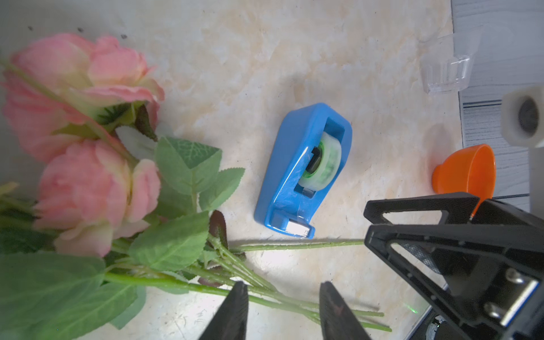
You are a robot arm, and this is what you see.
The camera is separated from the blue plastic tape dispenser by one hundred sixty millimetres.
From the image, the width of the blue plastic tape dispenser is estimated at sixty-three millimetres.
